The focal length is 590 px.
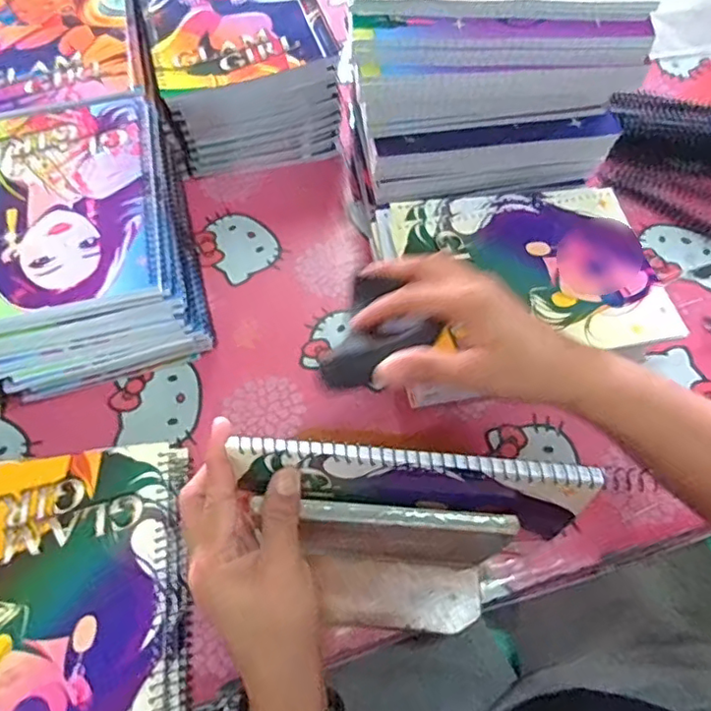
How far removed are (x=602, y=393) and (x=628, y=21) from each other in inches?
9.86

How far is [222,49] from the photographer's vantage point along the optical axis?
518 millimetres

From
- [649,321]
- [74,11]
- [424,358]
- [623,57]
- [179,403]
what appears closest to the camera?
[424,358]

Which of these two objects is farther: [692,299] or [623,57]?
[692,299]

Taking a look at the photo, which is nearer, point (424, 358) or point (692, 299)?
point (424, 358)

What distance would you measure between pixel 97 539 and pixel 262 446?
16.6cm

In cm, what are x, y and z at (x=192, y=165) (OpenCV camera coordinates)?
(-16.6, -19.4, 58.5)

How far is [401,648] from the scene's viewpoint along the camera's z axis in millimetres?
472

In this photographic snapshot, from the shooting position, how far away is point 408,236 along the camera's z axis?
486 mm

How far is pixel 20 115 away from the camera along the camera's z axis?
48.5 centimetres

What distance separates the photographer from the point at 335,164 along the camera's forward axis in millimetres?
607

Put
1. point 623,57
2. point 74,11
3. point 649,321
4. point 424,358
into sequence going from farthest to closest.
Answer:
point 74,11 > point 649,321 > point 623,57 > point 424,358

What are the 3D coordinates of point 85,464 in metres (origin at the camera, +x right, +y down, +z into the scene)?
(-0.190, 0.075, 0.423)

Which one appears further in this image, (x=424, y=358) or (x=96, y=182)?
(x=96, y=182)

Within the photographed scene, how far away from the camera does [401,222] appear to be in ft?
1.62

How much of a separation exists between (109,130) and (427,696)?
1.654 feet

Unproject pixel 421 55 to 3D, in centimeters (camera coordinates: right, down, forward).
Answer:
(4.4, -20.3, 38.3)

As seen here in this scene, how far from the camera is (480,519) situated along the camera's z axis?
0.34 metres

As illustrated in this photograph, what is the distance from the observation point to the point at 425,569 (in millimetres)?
433

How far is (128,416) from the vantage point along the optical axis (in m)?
0.49

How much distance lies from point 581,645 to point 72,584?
17.89 inches

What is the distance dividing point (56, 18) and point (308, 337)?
39.3 cm

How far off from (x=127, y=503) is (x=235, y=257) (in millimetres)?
246
